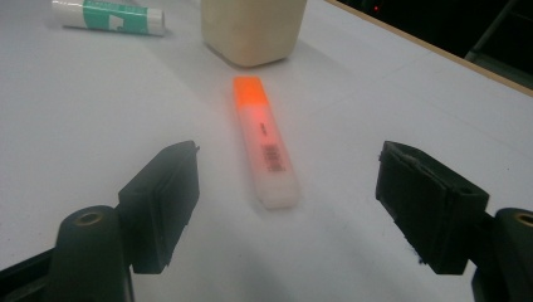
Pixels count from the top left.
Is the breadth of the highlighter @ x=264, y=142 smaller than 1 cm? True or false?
False.
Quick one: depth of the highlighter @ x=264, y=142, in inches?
6.9 in.
